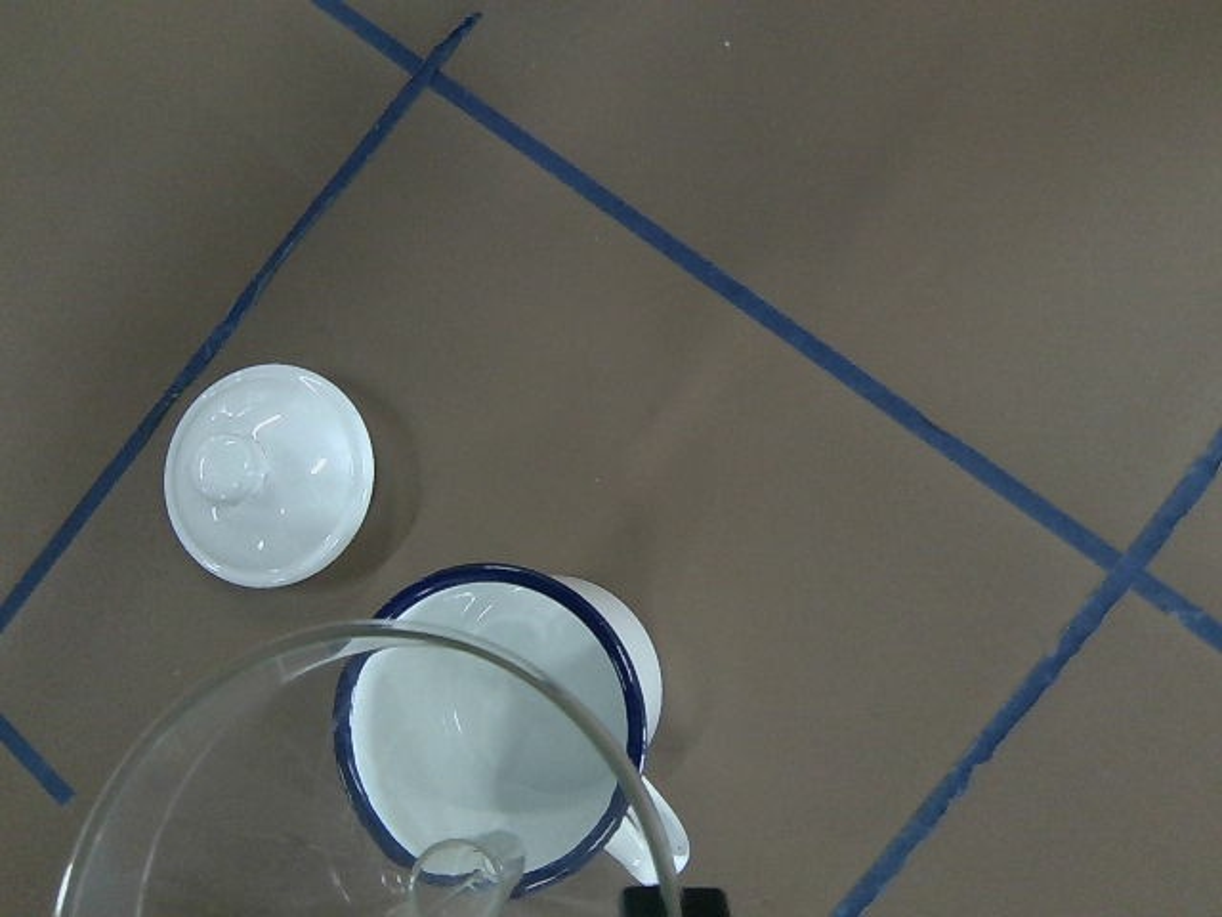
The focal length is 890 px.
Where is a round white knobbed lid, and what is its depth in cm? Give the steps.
Location: (270, 463)
Edge pixels: (190, 553), (345, 398)
Span in pixels = √((345 - 190)² + (553 - 398)²) = 219 px
Actual span ≈ 10.5 cm
Depth = focal length × actual span / span in pixels = 890 × 10.5 / 219 = 42.7 cm
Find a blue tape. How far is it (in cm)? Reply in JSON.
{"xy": [1190, 488], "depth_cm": 36.3}
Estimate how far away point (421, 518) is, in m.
0.422
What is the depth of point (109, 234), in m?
0.470
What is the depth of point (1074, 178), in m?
0.385
